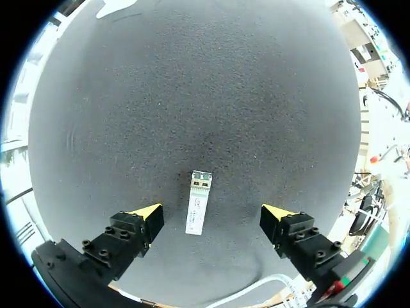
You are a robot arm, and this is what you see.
The optical module near (x=199, y=203) sits 4 in from the camera.
